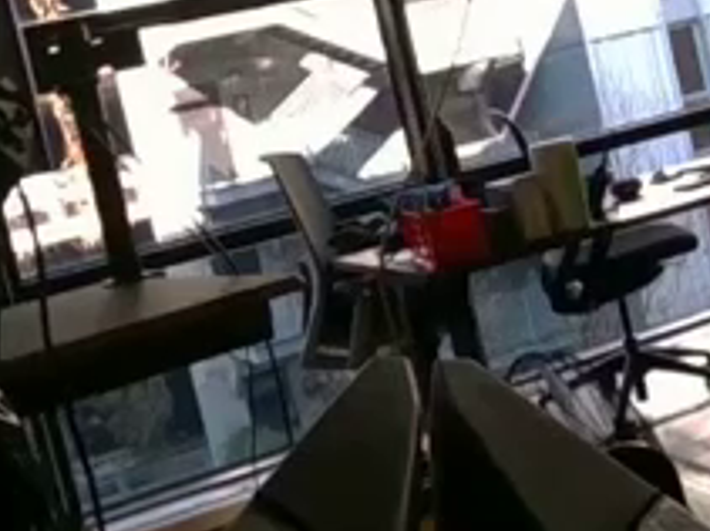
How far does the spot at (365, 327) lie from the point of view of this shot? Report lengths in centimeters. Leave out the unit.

320.3

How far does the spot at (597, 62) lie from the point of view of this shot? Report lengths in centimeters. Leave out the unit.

418.2

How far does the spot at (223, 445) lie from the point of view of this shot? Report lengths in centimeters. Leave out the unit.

363.3

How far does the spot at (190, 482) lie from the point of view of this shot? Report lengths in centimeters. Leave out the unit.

360.4

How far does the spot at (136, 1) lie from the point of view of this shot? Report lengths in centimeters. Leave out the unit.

363.7

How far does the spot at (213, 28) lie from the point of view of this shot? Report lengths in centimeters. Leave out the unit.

371.9

